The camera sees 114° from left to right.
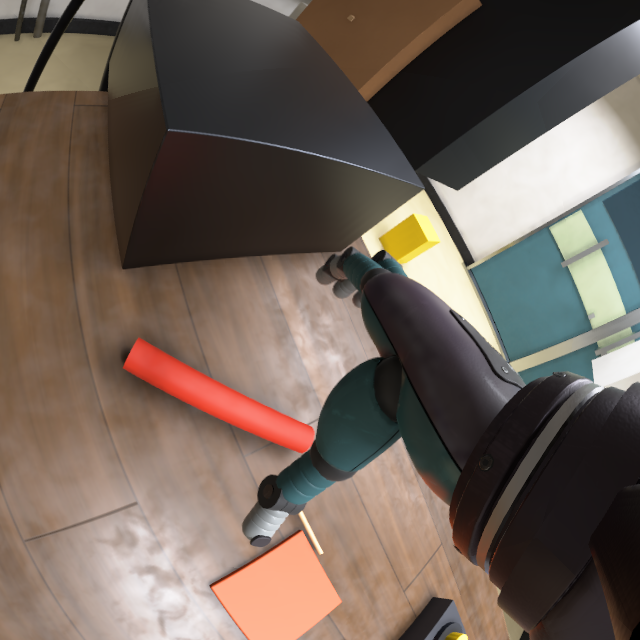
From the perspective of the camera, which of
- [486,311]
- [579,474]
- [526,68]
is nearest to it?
[579,474]

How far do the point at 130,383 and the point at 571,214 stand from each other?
11.450 ft

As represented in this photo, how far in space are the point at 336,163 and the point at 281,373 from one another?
259 mm

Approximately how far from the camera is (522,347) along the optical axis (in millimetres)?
2940

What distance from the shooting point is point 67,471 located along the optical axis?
0.209 metres

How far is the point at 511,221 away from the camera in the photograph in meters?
2.877

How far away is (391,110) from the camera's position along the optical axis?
124.5 centimetres

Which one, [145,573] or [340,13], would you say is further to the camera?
[340,13]

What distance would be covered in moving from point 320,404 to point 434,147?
3.976ft

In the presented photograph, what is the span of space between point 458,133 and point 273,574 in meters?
1.442

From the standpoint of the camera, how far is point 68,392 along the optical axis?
9.36 inches

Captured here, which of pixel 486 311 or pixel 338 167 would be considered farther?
pixel 486 311

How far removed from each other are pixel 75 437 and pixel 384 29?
174.5 centimetres

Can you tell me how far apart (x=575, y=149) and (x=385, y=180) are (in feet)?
11.205

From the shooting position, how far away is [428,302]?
0.360 feet

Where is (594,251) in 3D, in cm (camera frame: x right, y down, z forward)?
(259.9, -64.9, 222.1)

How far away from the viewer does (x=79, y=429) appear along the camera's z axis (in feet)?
0.763

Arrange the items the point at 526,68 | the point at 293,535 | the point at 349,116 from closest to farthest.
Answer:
the point at 293,535 → the point at 349,116 → the point at 526,68

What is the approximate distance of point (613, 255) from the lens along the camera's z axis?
2.093 metres

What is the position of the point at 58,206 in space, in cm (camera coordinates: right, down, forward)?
(-31.6, -13.7, 28.2)

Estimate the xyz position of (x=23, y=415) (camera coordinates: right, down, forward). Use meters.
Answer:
(-0.275, 0.089, 0.199)

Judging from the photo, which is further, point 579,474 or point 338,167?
point 338,167

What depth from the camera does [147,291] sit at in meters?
0.330
